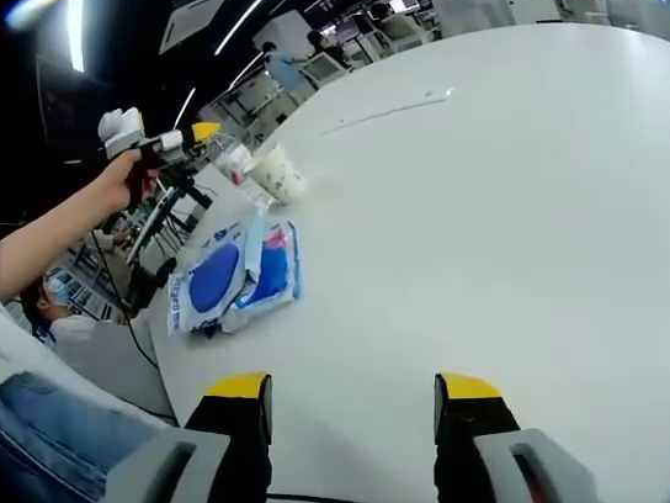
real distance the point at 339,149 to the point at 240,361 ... 343 mm.
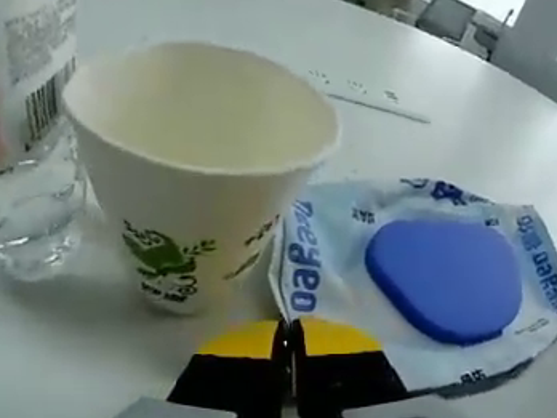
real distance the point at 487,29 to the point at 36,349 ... 2981 mm.
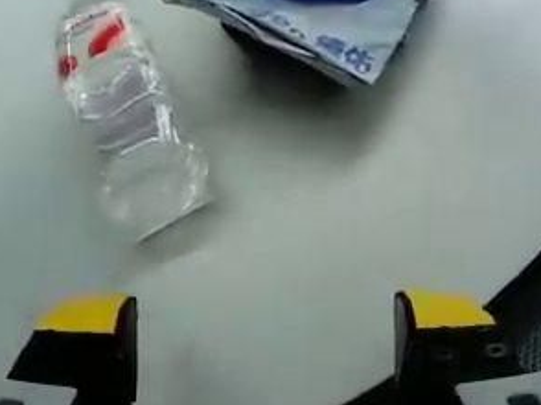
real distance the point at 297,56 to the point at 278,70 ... 55 mm.
